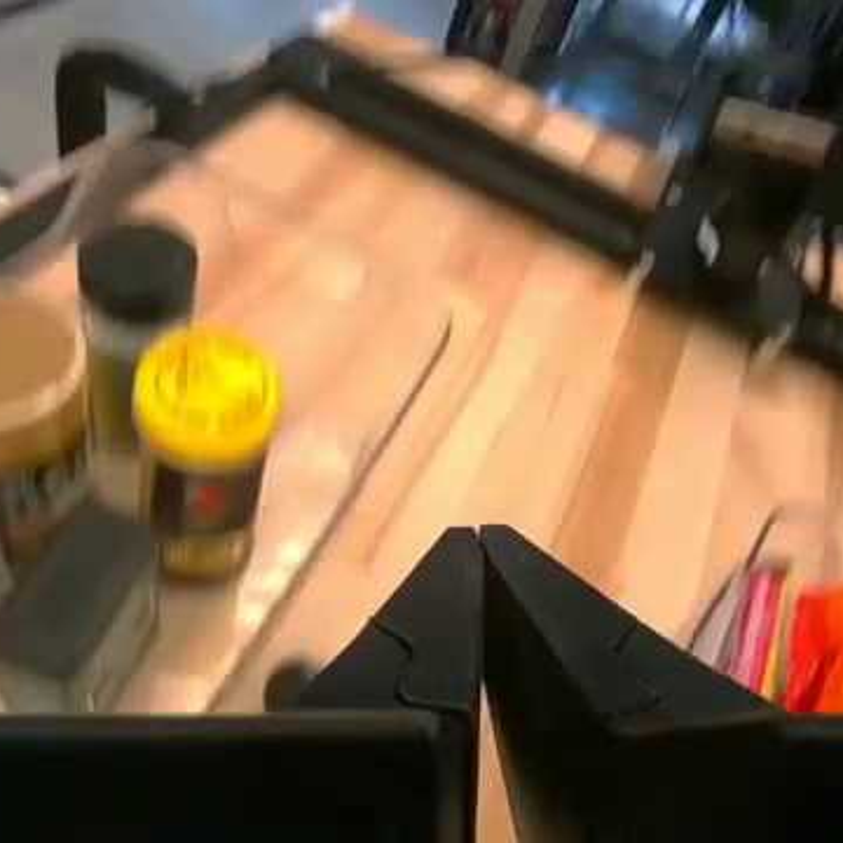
### Robot gripper fingers open to 3.5 inches: is the yellow-lidded jar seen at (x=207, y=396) narrow enough to fit between them?
yes

### Keeping the camera still, which direction would the yellow-lidded jar have to move to be centred left-to-right in the image? Answer left or right.
right

